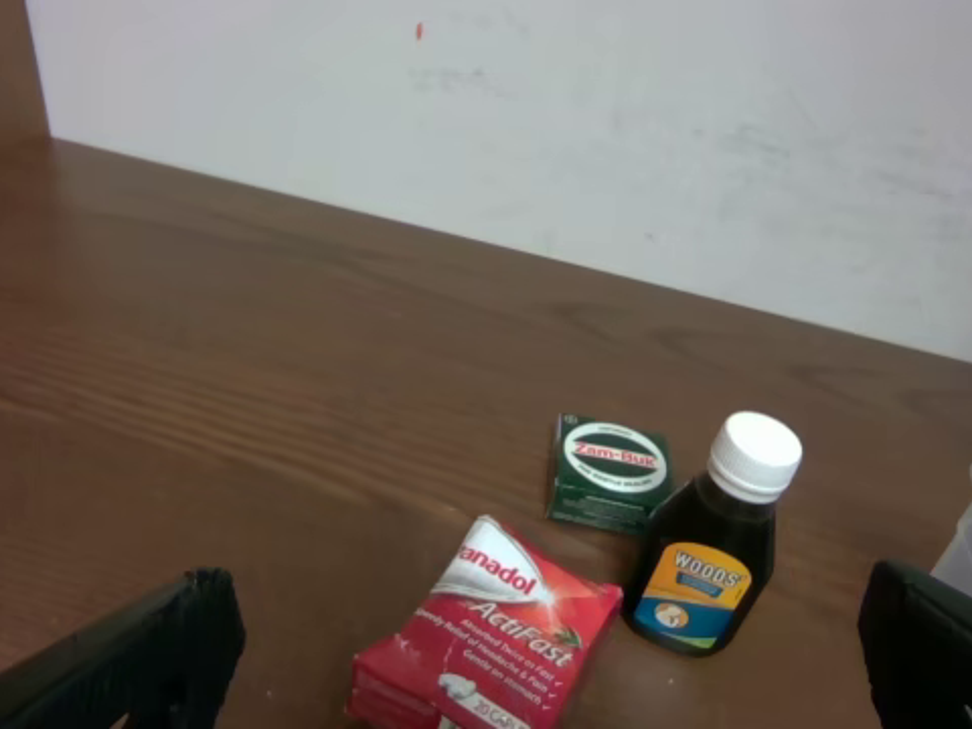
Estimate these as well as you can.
Query: Measured directly from the gripper's fingertips, is the white cap @ [754, 462] at most 0.23 m away? Yes or no?
Result: yes
Query: Along the image's horizontal axis, which side of the small green box @ [614, 478] do the jaws fall on?
Result: left
Query: The small green box @ [614, 478] stays put while the white cap @ [754, 462] is moved to it. Is that move closer to the camera or farther from the camera?
Result: farther
